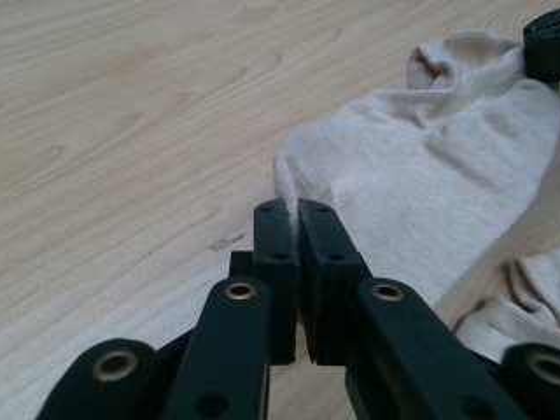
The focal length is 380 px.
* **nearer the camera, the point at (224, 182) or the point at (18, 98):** the point at (224, 182)
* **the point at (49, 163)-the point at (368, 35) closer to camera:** the point at (49, 163)
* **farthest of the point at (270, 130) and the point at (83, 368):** the point at (270, 130)
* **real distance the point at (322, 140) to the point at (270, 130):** 0.094 m
